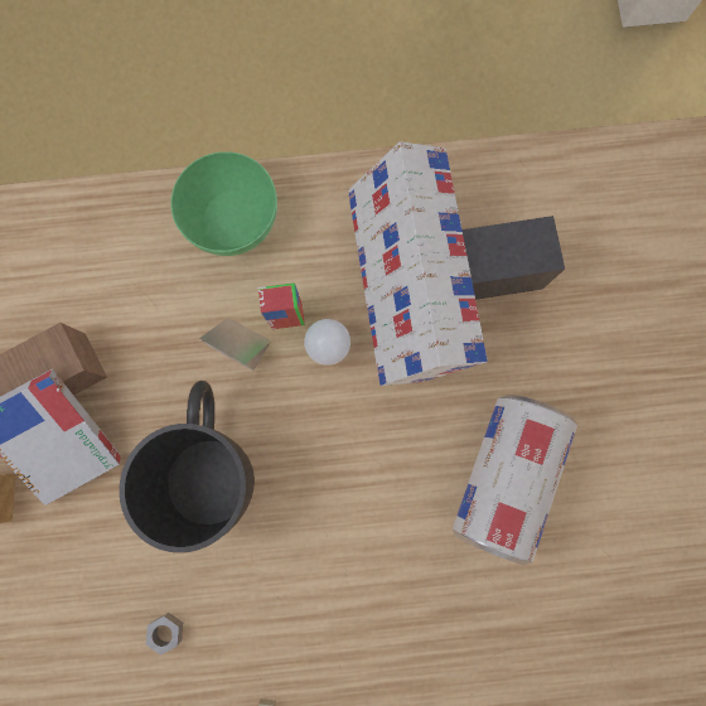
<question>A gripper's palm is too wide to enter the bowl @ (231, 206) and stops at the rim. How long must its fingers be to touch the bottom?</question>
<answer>40 mm</answer>
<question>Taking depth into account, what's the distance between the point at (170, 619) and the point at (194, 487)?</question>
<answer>107 mm</answer>
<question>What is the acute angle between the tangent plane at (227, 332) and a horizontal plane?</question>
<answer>53 degrees</answer>
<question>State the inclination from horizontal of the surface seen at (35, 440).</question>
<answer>35 degrees</answer>
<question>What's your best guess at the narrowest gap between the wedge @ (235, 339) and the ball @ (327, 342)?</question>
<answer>35 mm</answer>
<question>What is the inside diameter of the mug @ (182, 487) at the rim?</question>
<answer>84 mm</answer>
